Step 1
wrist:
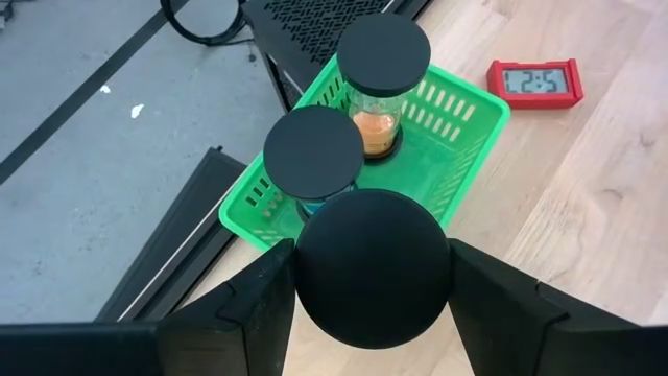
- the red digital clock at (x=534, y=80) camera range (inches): 9.9
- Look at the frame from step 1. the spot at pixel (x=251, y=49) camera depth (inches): 49.5
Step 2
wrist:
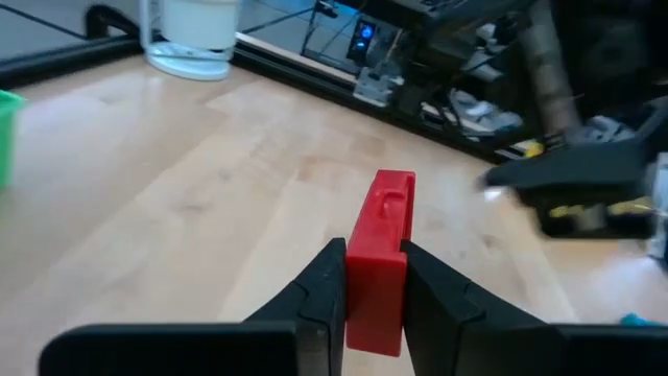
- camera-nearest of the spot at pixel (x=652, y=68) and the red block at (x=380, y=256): red block at (x=380, y=256)
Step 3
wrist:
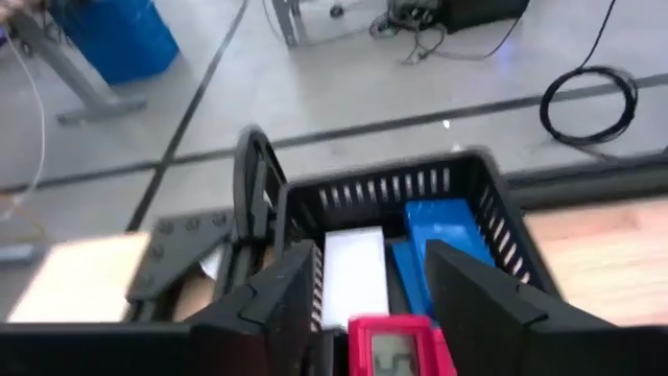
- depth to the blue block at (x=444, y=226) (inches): 6.8
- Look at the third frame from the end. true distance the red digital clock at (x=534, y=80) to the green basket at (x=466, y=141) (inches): 3.1
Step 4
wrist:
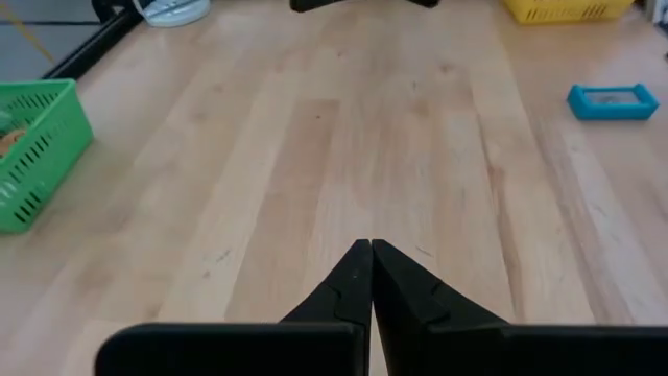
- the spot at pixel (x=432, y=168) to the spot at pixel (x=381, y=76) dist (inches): 5.8
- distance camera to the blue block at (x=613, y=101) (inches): 12.3
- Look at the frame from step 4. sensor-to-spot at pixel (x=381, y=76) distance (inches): 15.2
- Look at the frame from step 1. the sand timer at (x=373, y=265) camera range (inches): 3.6
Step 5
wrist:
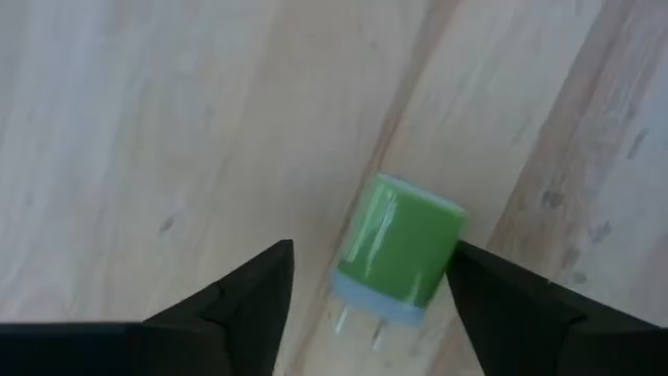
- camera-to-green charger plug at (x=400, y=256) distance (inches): 3.5
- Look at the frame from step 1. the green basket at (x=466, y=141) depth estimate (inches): 9.1
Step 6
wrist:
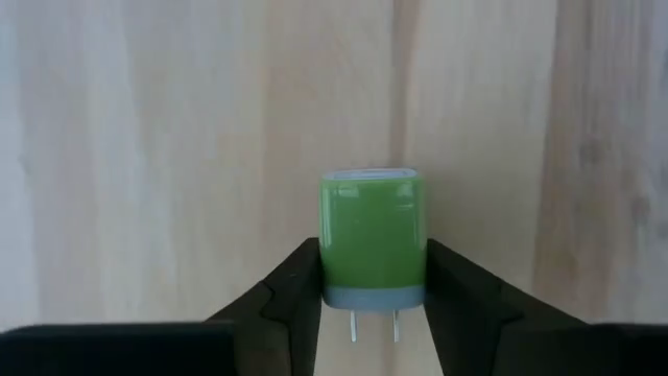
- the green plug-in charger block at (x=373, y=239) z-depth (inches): 3.3
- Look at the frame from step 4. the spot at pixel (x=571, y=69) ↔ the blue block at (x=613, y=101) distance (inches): 3.0
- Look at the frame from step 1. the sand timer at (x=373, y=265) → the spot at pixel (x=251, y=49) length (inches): 52.3
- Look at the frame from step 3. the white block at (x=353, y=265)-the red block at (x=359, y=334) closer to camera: red block
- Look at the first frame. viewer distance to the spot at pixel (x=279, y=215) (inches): 9.4
